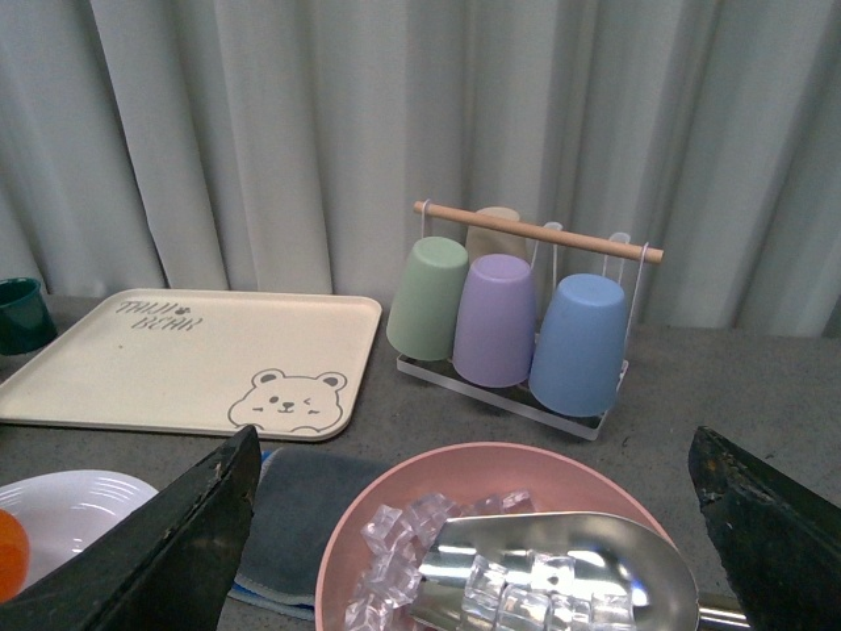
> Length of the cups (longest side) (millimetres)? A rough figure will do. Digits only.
122
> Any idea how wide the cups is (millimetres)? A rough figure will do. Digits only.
68
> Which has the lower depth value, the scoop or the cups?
scoop
